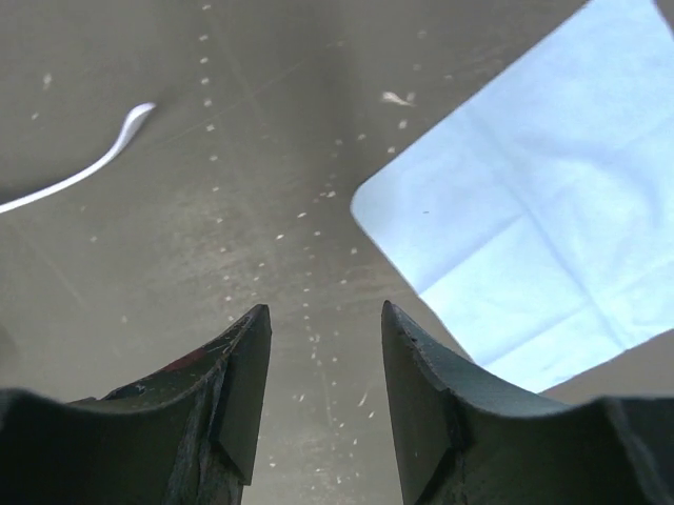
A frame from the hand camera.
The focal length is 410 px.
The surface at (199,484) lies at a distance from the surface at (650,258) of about 198mm.
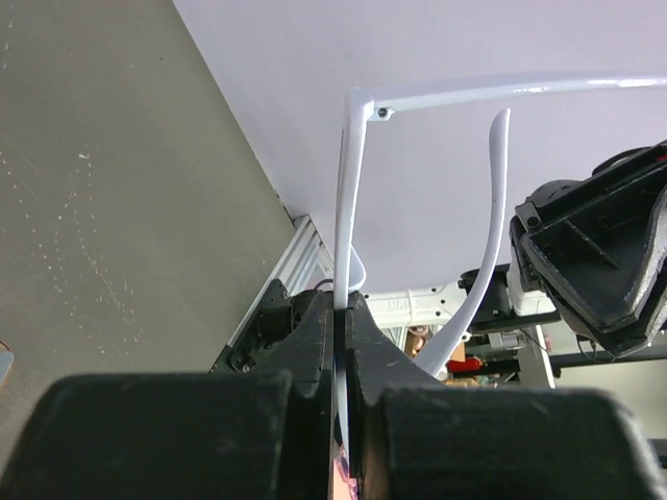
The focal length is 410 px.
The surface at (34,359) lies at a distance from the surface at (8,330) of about 36mm.
